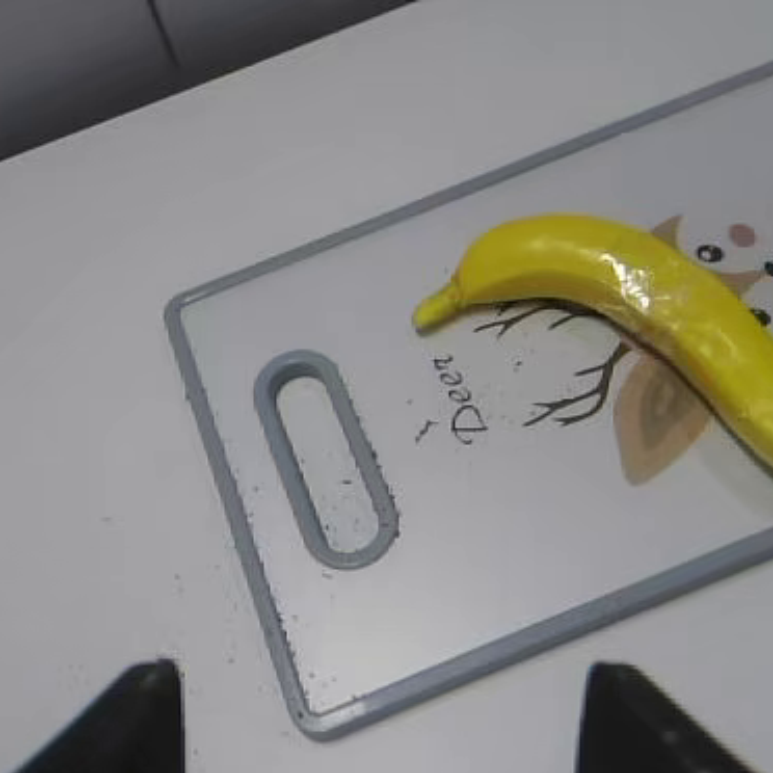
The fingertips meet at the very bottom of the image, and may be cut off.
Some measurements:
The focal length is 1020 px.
Teleop check — nudging the hand 30 inches forward, would it still be short of the banana? True or false? false
find the forward offset of the cutting board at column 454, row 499 from the fingertips along the approach axis
A rough figure will do. around 12 inches
Quick one: lateral offset from the jaws to the banana? A rough figure will do. right: 5 inches
Compared with the jaws, is the cutting board on the left or the right? right
